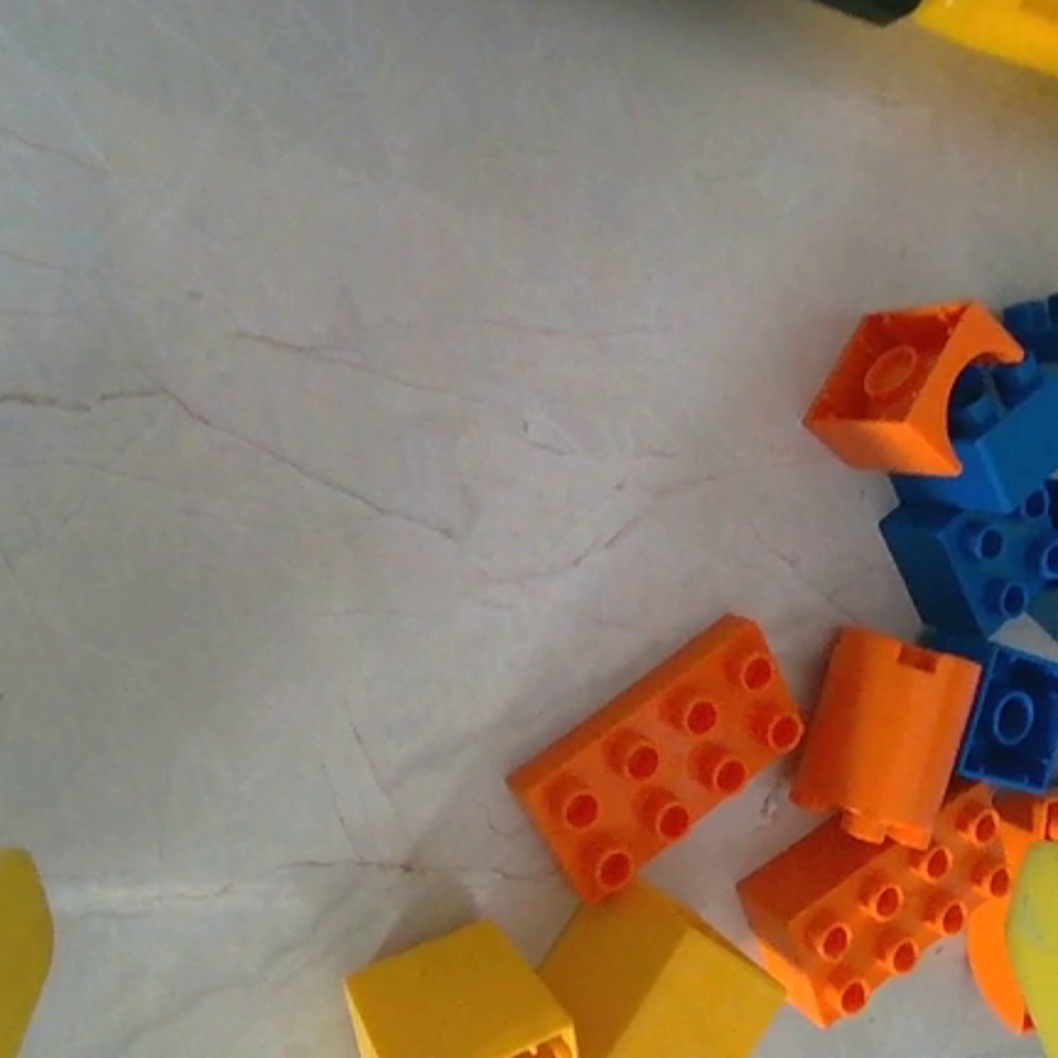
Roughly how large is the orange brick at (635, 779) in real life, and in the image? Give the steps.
Real size ≈ 6.1 cm
Edge pixels: (548, 844), (779, 673)
Size in the image = sqrt((779 - 548)^2 + (844 - 673)^2) = 287 px
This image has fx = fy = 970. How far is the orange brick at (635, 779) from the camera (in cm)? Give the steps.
Depth = focal length * real size / size in the image = 970 * 6.1 / 287 = 20.6 cm
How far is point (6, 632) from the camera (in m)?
0.16
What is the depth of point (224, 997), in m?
0.18
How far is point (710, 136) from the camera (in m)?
0.20
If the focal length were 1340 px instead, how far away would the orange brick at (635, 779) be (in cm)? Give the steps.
Depth = focal length * real size / size in the image = 1340 * 6.1 / 287 = 28.5 cm
